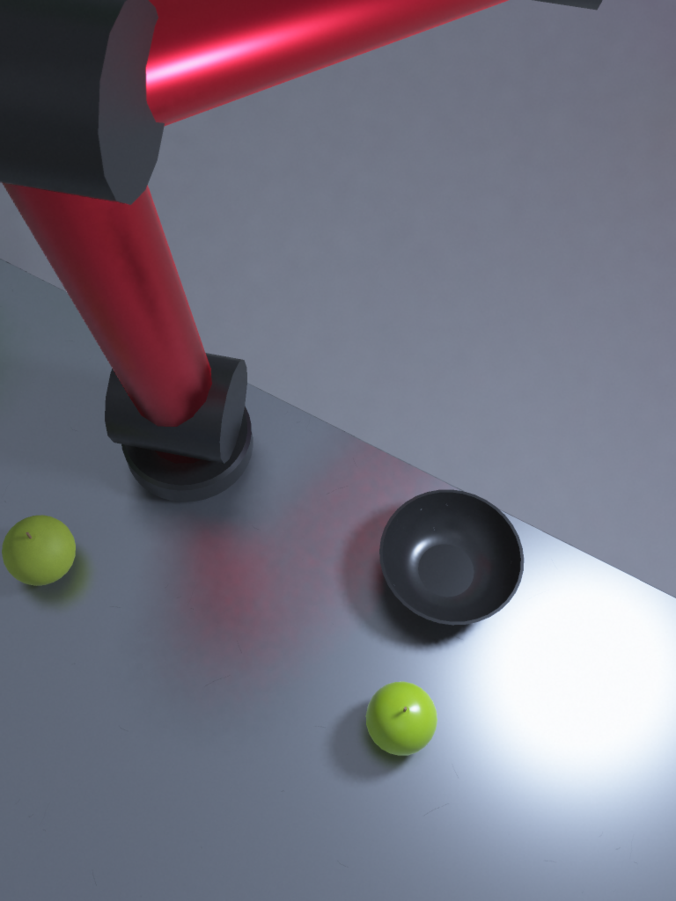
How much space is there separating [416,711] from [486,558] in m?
0.187

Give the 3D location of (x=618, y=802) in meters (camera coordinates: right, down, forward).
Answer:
(0.249, 0.313, 0.806)

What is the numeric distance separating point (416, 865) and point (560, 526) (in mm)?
1037

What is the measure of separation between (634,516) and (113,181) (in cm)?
147.8

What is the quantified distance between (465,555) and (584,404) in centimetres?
104.2

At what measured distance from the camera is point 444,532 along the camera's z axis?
918mm

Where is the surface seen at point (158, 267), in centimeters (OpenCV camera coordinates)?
(-12.1, -12.4, 61.4)

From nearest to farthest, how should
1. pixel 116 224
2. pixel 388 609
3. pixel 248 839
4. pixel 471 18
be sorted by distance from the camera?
1. pixel 116 224
2. pixel 248 839
3. pixel 388 609
4. pixel 471 18

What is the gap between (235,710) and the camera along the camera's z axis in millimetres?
835

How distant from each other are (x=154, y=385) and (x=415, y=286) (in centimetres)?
132.3

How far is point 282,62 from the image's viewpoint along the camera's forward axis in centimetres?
54.7

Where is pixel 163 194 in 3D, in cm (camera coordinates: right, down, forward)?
(-40.5, -59.2, 210.0)

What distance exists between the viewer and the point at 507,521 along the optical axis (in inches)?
34.76

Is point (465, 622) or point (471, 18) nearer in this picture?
point (465, 622)

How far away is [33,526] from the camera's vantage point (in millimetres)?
851

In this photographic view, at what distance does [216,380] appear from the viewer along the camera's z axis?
837mm

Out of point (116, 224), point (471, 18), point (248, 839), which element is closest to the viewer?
point (116, 224)

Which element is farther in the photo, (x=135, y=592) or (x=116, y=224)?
(x=135, y=592)

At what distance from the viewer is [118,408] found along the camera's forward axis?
2.756 feet

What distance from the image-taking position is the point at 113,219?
0.534 m

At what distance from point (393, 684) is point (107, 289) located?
428 mm

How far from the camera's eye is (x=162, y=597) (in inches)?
34.83

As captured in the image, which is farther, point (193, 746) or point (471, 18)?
point (471, 18)
